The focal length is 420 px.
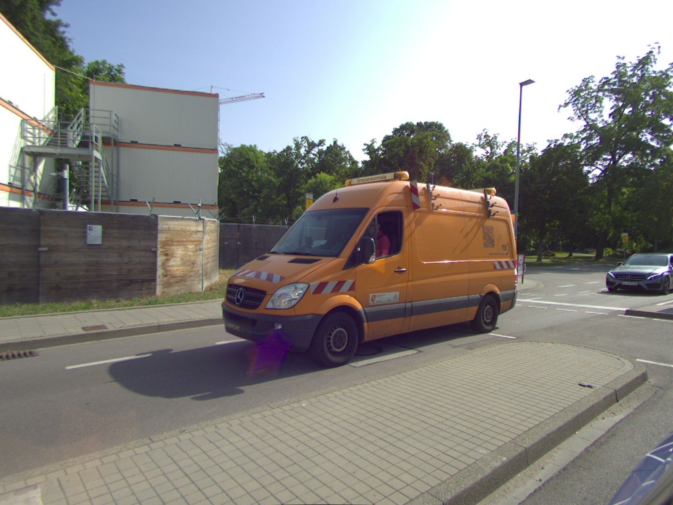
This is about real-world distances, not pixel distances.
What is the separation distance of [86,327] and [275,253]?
3.53 metres

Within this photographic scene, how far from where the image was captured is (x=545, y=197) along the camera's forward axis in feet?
131

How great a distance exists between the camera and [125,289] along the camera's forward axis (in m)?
10.1

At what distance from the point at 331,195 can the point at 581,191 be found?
41.2 meters

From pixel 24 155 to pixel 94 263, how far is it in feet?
30.7

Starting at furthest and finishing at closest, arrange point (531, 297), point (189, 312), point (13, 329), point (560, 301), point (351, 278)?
point (531, 297) → point (560, 301) → point (189, 312) → point (13, 329) → point (351, 278)

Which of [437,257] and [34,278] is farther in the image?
[34,278]

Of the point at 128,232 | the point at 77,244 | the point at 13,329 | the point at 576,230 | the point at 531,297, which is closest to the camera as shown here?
the point at 13,329

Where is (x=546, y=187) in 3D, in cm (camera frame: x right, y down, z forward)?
(2048, -609, 4138)

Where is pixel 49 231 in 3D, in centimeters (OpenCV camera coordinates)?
(-633, -44, 902)

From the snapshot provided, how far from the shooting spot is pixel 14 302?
8663 millimetres

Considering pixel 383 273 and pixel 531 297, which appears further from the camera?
pixel 531 297

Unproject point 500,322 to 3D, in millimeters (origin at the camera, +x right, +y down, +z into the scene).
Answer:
(3372, 1379, 8711)

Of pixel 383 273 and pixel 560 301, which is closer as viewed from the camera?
pixel 383 273

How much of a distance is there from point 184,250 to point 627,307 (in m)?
11.6

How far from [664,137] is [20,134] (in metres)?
58.2

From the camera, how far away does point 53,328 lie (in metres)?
6.84

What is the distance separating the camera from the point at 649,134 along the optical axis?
1630 inches

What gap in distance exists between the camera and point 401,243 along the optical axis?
6.50m

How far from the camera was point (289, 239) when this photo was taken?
22.6 feet

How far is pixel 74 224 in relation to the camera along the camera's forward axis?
9.35 metres

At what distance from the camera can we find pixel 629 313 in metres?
10.0

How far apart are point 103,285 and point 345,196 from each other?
6852 millimetres
